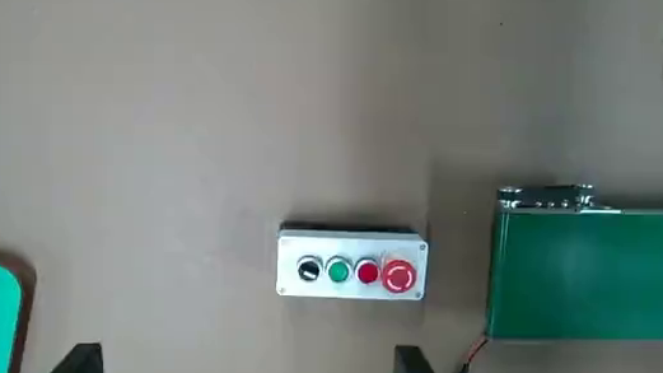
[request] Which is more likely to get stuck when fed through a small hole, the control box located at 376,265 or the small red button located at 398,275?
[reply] the control box
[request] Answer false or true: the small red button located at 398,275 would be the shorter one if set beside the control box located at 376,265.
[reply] true
